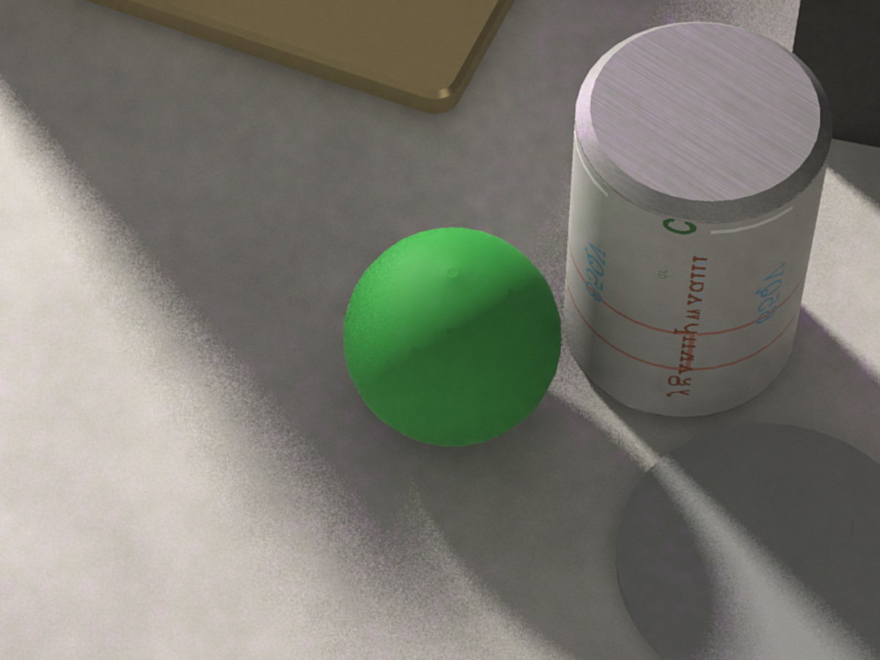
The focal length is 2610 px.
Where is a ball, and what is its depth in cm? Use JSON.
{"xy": [452, 336], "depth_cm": 76.3}
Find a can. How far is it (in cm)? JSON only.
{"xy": [692, 215], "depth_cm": 73.0}
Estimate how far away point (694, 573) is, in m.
0.783
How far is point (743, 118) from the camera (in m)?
0.746
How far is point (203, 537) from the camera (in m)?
0.796
